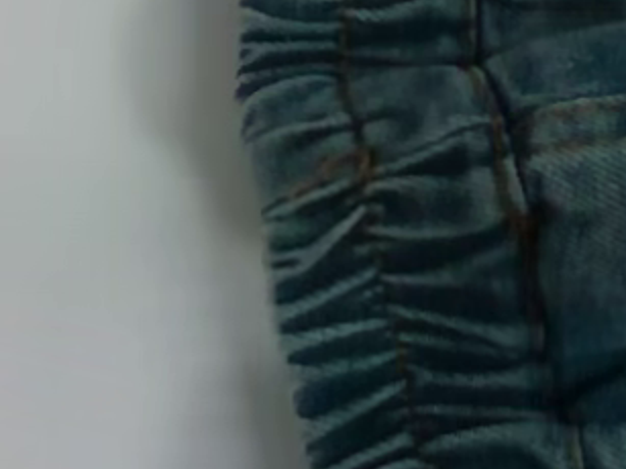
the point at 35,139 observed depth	23 centimeters
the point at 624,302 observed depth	21 centimeters
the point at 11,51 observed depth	23 centimeters
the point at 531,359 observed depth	21 centimeters
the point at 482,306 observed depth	21 centimeters
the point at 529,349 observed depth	21 centimeters
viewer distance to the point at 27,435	22 centimeters
